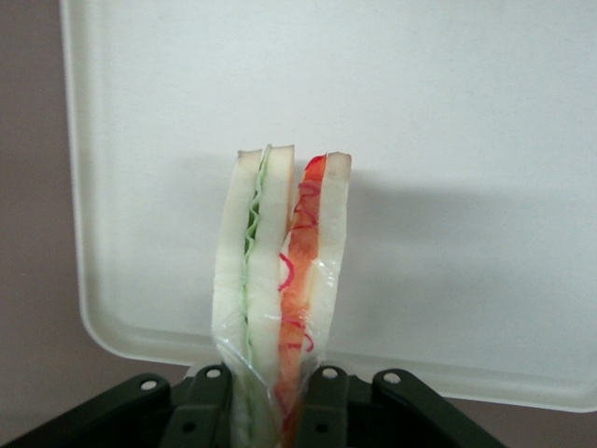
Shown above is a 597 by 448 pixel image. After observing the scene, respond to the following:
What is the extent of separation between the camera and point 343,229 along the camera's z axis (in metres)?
0.130

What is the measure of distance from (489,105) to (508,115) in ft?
0.042

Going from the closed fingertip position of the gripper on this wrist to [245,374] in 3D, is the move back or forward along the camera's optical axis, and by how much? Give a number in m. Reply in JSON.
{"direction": "back", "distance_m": 0.048}

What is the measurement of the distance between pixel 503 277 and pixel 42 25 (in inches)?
12.49

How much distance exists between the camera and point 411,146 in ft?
0.702

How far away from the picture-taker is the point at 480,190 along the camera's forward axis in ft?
0.721

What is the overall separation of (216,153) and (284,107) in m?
0.049

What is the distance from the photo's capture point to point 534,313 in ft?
0.792

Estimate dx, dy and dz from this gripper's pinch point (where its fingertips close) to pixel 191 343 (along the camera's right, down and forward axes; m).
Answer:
(-0.066, 0.029, 0.094)

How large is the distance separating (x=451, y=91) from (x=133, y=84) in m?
0.184

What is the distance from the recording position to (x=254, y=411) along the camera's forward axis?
11.4cm

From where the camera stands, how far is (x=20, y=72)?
213 millimetres

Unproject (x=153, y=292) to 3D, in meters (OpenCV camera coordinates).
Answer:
(-0.102, 0.044, 0.249)

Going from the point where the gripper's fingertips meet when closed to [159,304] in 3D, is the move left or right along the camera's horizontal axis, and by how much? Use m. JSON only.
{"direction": "left", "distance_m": 0.087}

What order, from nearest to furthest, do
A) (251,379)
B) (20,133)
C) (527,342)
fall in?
(251,379)
(20,133)
(527,342)

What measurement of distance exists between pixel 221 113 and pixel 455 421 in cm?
19.0

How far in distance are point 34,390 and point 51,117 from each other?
0.685 feet

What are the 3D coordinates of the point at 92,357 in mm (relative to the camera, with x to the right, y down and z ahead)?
(-155, 96, 268)

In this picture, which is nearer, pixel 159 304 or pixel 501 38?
pixel 501 38

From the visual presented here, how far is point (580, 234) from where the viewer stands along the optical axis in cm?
22.5

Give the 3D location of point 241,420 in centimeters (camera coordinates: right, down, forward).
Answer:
(-1.9, 6.0, 11.2)

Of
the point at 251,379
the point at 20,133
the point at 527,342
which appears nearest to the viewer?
the point at 251,379

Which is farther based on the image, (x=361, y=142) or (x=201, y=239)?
(x=201, y=239)

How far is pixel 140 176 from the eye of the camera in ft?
0.741

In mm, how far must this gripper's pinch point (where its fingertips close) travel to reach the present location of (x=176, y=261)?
110

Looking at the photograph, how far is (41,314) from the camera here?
0.259m
